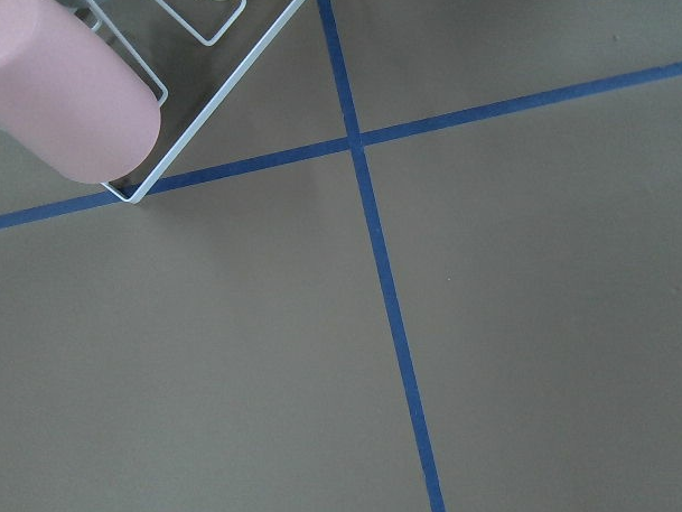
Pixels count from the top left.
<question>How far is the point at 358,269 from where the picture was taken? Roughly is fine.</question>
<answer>39 centimetres.</answer>
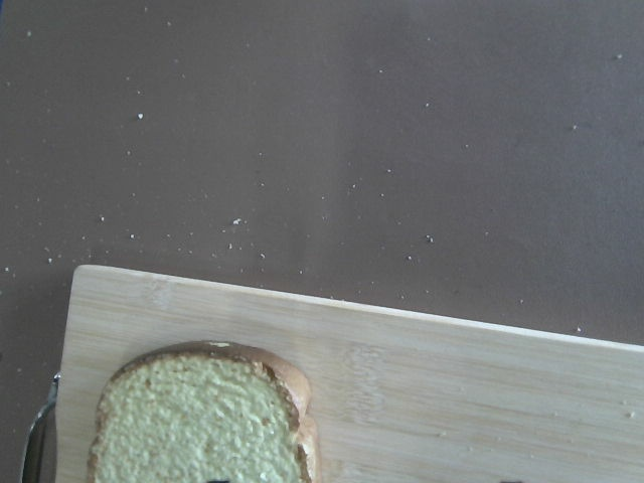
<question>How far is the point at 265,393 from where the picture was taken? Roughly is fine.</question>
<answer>22 centimetres.</answer>
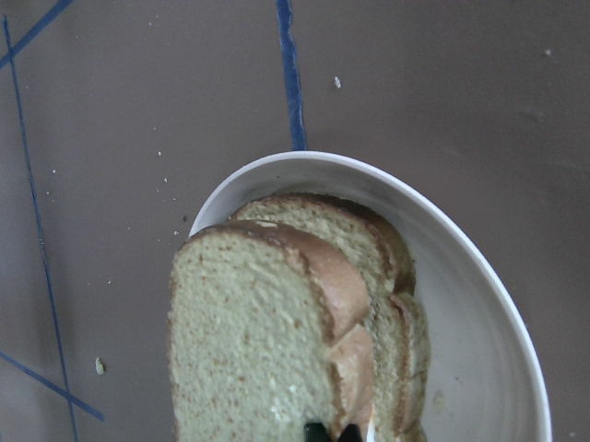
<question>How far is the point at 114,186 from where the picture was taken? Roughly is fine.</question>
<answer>36 centimetres.</answer>
